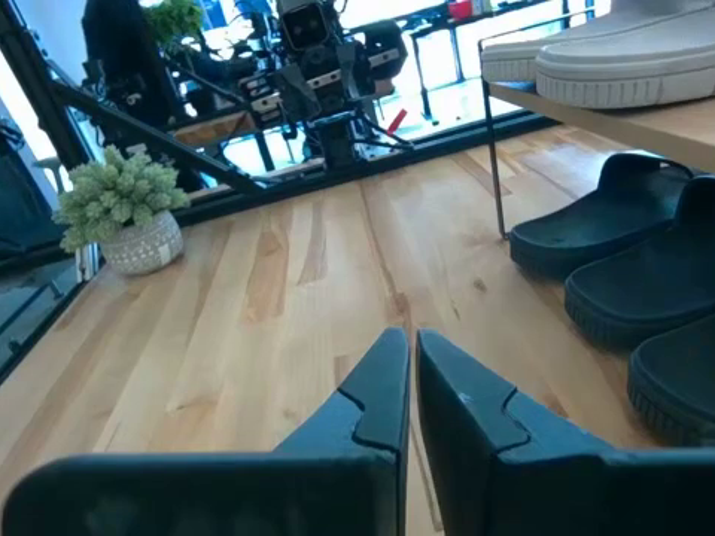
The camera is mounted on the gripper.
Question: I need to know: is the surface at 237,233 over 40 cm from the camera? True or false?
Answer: True

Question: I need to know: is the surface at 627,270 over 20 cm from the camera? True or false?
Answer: True

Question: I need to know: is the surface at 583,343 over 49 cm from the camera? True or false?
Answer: False

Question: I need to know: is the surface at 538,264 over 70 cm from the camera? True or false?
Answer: False

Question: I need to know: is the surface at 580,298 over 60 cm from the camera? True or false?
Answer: False

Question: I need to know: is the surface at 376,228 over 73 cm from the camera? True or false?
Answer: False

